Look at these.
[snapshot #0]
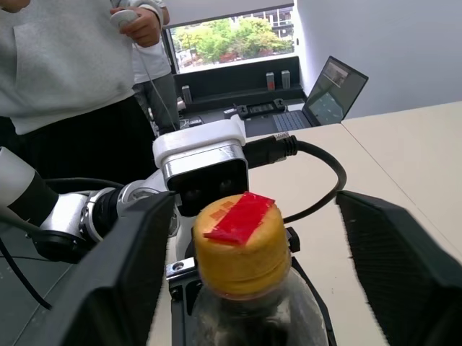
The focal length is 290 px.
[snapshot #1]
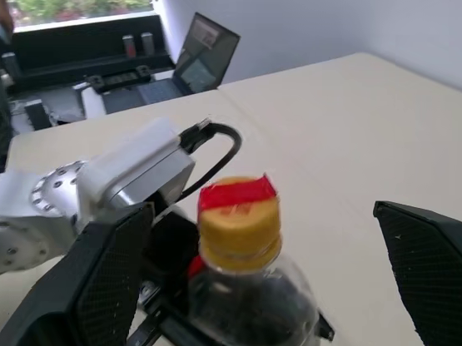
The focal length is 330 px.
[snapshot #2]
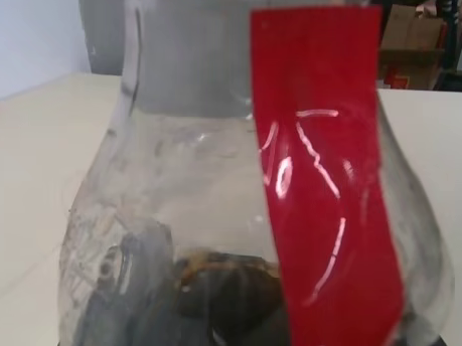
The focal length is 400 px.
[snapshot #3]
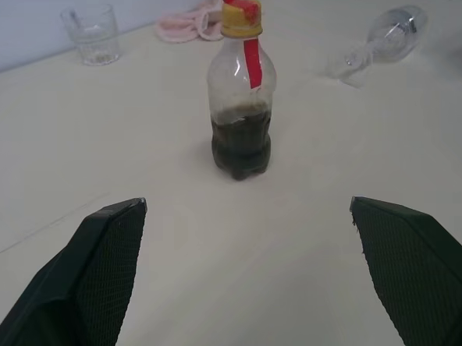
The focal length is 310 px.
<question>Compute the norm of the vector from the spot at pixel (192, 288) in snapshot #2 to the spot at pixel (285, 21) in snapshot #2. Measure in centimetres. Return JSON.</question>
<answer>{"estimate_cm": 7.8}</answer>
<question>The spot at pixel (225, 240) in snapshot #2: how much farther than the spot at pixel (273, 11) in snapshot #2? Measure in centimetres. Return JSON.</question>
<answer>{"estimate_cm": 3.0}</answer>
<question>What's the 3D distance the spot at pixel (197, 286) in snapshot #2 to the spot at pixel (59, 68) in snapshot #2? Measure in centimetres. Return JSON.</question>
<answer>{"estimate_cm": 79.6}</answer>
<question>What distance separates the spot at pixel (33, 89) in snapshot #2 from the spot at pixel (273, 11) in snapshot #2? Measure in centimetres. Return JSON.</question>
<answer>{"estimate_cm": 71.0}</answer>
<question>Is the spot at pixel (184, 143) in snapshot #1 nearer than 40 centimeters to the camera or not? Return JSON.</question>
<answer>{"estimate": true}</answer>
